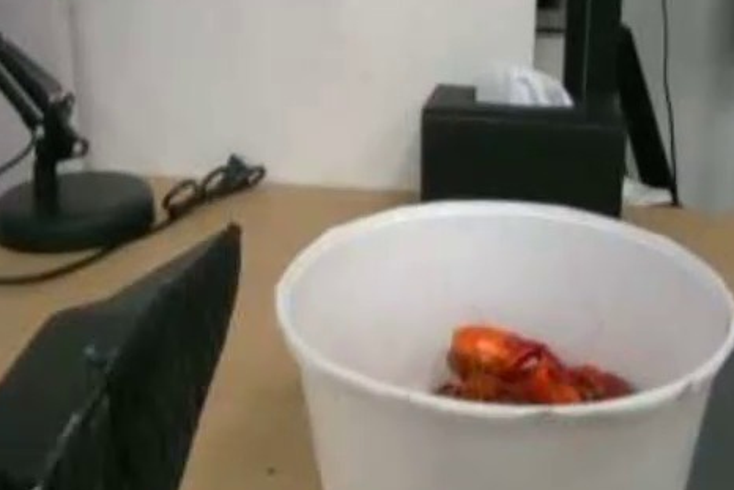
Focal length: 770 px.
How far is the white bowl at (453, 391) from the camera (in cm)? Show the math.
Actual size ~ 18.6 cm
Endpoints: (284, 335), (689, 470)
Size in pixels = sqrt((689 - 284)**2 + (470 - 335)**2) = 427 px
Depth = focal length * actual size / size in pixels = 770 * 18.6 / 427 = 33.5 cm
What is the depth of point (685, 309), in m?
0.42
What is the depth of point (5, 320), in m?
0.58
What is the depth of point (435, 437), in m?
0.30
